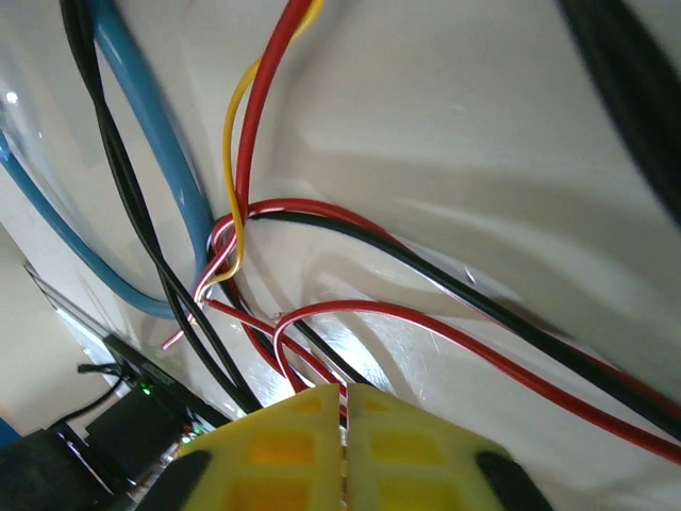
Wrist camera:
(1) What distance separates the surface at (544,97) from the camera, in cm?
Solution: 6.1 cm
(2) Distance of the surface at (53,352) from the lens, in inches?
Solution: 23.1 in
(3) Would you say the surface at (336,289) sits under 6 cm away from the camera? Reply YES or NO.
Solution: NO
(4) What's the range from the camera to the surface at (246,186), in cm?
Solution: 11.0 cm
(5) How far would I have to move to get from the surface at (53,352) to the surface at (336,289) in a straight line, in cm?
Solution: 62.7 cm
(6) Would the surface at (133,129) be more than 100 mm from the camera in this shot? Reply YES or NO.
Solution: YES
